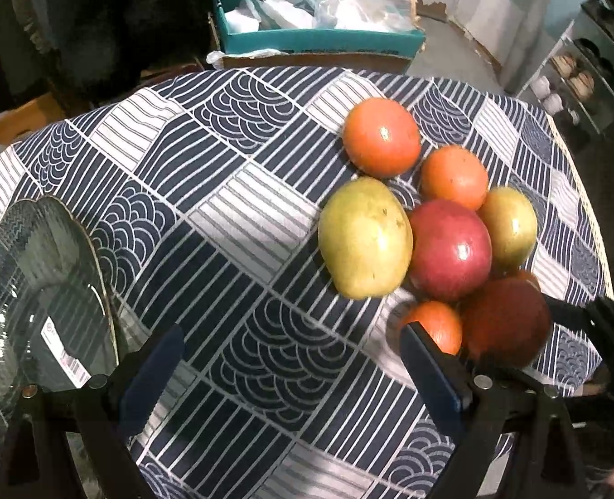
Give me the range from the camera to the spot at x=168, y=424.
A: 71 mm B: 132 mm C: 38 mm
B
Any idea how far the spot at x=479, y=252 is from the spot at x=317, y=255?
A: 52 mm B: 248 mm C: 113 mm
C
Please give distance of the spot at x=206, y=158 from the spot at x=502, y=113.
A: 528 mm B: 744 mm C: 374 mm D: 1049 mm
C
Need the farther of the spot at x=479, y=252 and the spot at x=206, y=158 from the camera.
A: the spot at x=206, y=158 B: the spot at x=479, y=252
A
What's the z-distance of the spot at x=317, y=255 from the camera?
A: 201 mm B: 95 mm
A
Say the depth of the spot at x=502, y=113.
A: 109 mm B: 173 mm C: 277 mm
C
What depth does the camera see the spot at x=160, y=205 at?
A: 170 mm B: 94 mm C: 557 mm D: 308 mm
A
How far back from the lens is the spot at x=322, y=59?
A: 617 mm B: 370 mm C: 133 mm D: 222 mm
B
